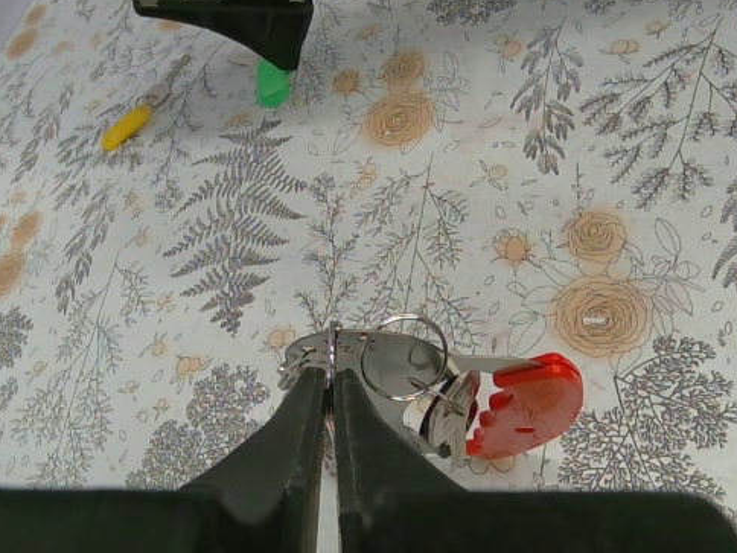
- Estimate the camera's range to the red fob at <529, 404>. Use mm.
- about 179 millimetres
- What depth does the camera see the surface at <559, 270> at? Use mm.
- about 286 millimetres
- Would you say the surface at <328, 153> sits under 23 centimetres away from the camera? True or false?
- false
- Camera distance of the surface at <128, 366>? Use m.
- about 0.348 metres
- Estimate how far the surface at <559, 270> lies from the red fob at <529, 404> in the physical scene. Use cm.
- about 12.2 centimetres
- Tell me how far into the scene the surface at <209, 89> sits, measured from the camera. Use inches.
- about 17.5 inches
